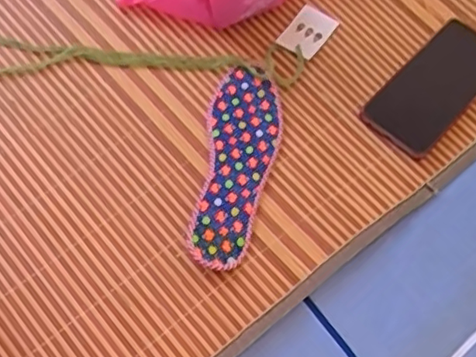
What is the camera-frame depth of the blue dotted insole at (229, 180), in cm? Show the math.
Opposite edges: (251, 73), (218, 270)
True size across the view ≈ 18.7 cm
Size in the image = √((251 − 218)² + (270 − 73)²) = 200 px
Focal length ≈ 600 px
Distance = focal length × true size / size in the image = 600 × 18.7 / 200 = 56.1 cm
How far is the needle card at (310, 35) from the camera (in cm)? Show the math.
Opposite edges: (323, 12), (291, 51)
True size across the view ≈ 5.3 cm
Size in the image = √((323 − 291)² + (51 − 12)²) = 50 px
Distance = focal length × true size / size in the image = 600 × 5.3 / 50 = 63.6 cm
